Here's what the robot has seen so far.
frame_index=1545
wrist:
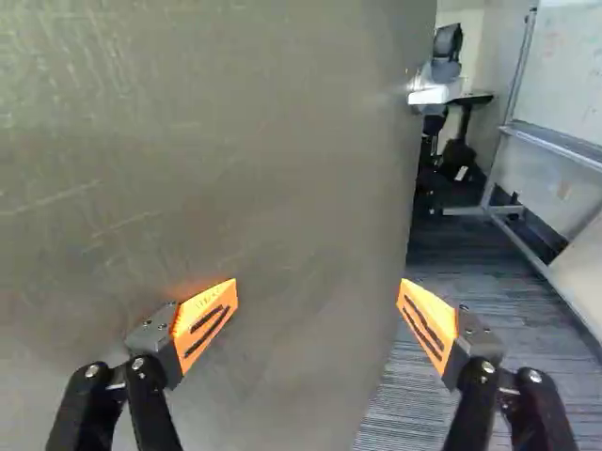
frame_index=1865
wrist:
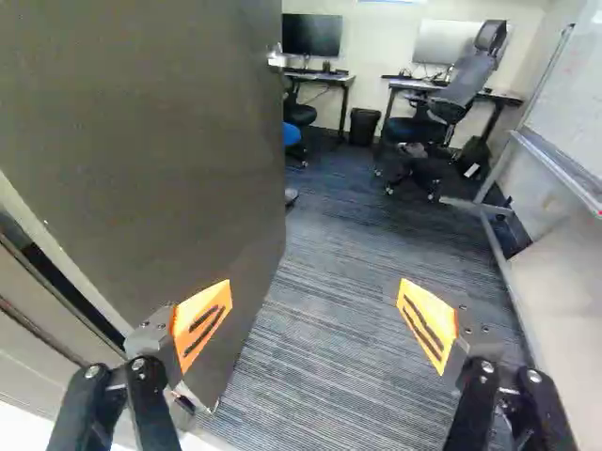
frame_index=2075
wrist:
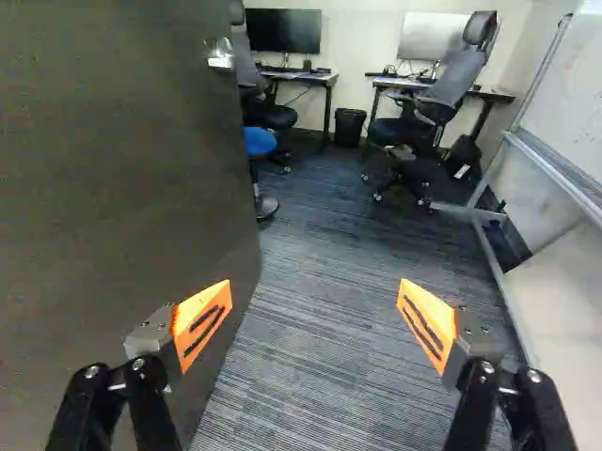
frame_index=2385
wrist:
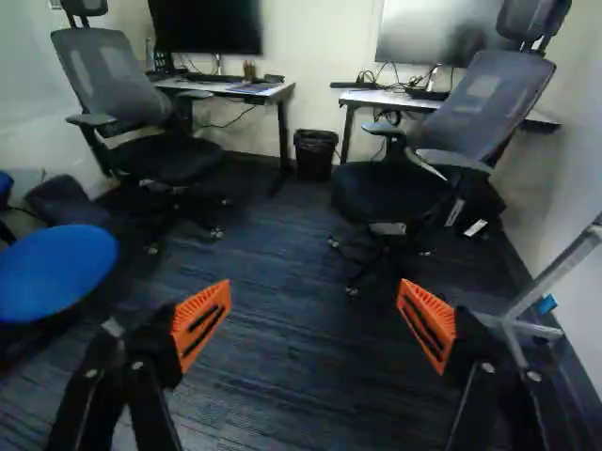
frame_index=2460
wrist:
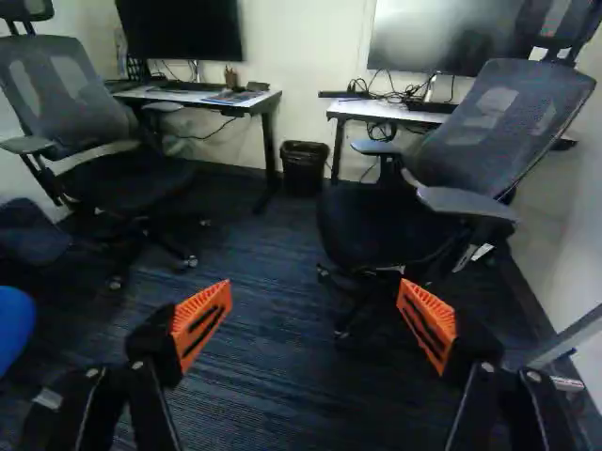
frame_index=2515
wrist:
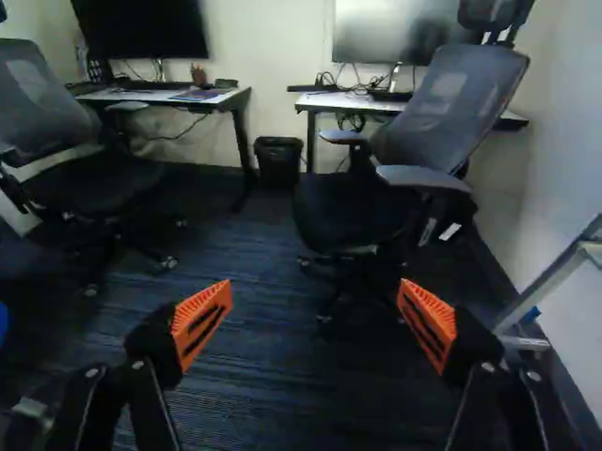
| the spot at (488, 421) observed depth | 0.084 m |
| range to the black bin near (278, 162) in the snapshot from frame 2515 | 1.776 m |
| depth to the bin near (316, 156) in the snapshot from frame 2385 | 1.940 m |
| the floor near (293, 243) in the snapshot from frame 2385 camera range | 1.456 m |
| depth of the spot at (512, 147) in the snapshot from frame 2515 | 1.223 m |
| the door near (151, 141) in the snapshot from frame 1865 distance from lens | 0.361 m |
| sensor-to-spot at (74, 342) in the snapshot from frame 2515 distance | 0.949 m |
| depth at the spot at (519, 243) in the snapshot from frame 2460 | 1.304 m |
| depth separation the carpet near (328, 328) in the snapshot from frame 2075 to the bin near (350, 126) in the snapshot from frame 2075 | 1.612 m |
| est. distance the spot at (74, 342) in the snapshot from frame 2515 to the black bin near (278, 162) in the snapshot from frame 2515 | 1.546 m |
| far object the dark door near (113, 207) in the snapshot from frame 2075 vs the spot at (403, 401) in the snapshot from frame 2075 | the spot at (403, 401) in the snapshot from frame 2075 |
